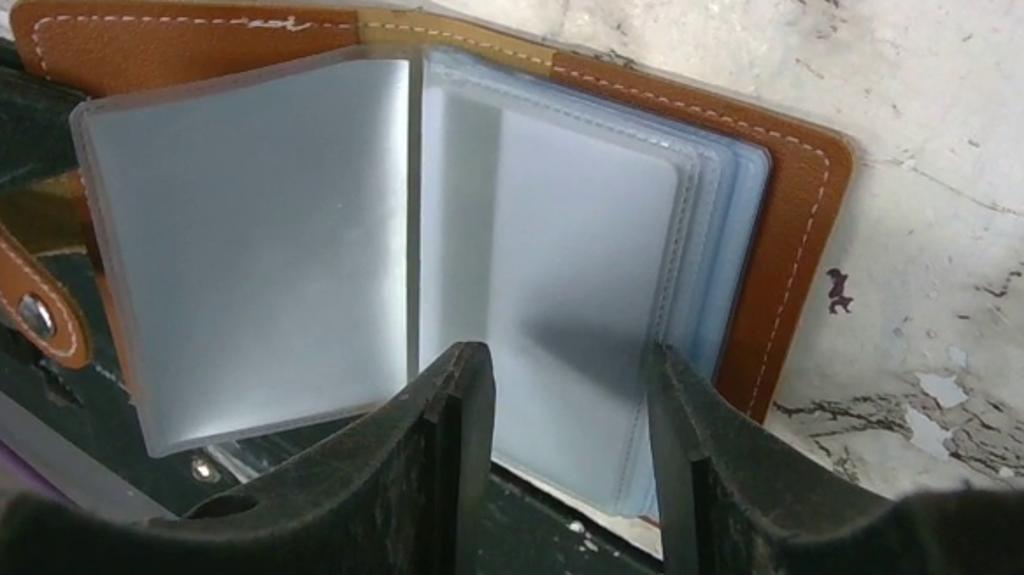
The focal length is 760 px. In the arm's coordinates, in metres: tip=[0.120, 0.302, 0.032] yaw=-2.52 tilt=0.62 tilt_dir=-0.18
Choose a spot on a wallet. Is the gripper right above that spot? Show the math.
Wallet: at (107, 44)
Going straight down, the gripper lands at: (587, 341)
Offset right in the image ≈ -0.077 m
Offset up in the image ≈ 0.060 m
Image right, in the arm's axes = (cos(yaw), sin(yaw)) = (cos(-2.52), sin(-2.52)) = (-0.813, -0.582)
Image up, in the arm's axes = (-sin(yaw), cos(yaw)) = (0.582, -0.813)
Move = offset right · image right + offset up · image up = -0.077 · (-0.813, -0.582) + 0.060 · (0.582, -0.813) = (0.098, -0.004) m
New position = tip + move = (0.120, 0.302) + (0.098, -0.004) = (0.218, 0.298) m
Distance to move = √(0.098² + (-0.004)²) = 0.098 m
Lined up (within 0.02 m)? 0.098 ≥ 0.02, so no
